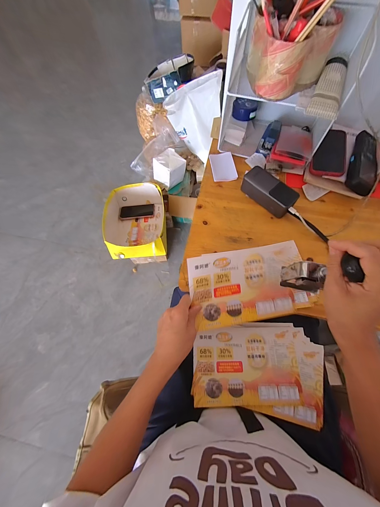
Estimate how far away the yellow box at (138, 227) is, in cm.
87.5
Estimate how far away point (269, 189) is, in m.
0.478
